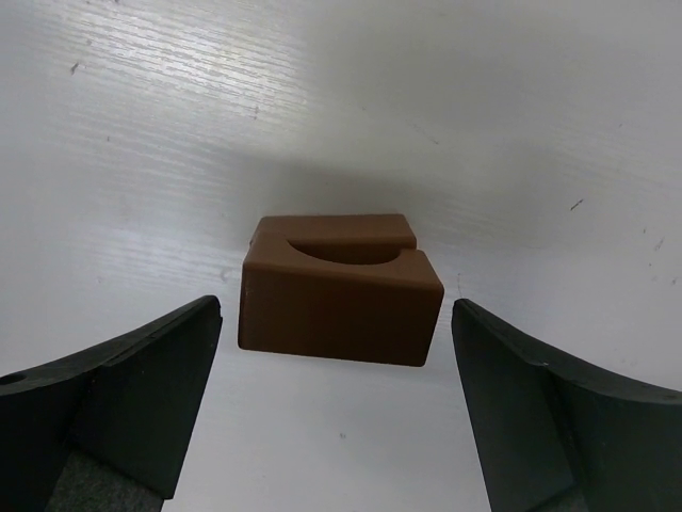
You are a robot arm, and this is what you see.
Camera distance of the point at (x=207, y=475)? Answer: 22.8 cm.
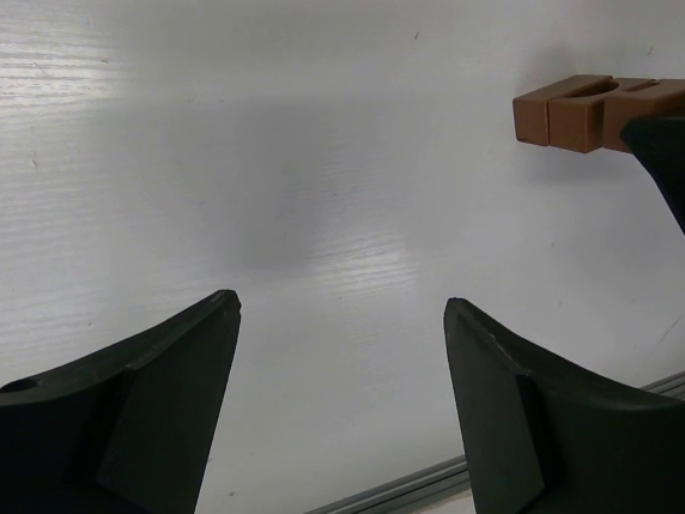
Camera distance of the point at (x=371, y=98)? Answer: 27.6 cm.
